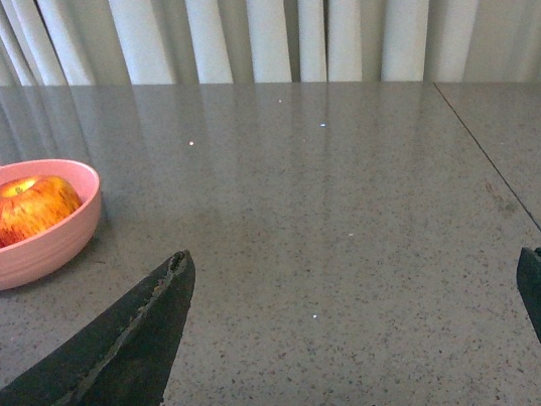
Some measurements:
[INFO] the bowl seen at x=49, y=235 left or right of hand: left
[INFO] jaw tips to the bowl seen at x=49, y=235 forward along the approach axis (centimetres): 14
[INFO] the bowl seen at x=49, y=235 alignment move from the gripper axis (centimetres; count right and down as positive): [-19, 11]
